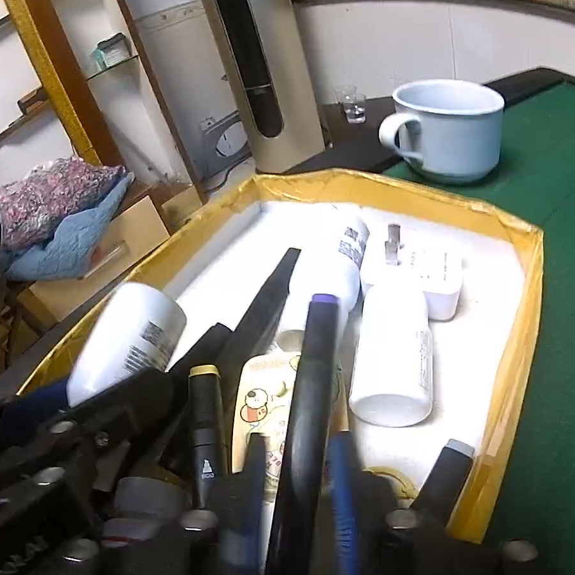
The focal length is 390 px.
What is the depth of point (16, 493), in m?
0.07
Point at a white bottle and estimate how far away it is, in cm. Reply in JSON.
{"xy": [391, 379], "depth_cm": 13.7}
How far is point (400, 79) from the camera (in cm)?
125.6
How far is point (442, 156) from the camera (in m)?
0.24
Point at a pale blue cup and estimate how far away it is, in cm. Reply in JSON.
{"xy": [448, 124], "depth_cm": 21.3}
